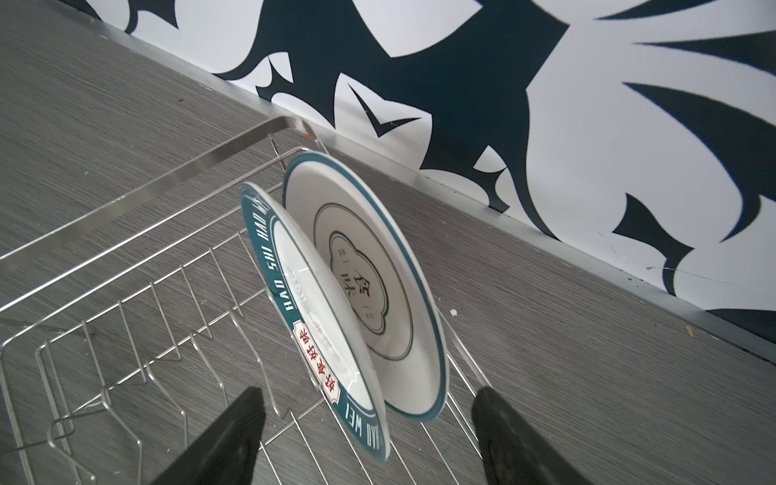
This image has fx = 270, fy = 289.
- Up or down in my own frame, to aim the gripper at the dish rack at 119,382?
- Down
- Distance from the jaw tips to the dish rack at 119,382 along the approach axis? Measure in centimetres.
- 11.0 cm
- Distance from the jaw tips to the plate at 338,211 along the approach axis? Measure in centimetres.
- 8.9 cm
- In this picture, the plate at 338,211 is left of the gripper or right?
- Left
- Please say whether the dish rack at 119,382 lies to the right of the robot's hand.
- No
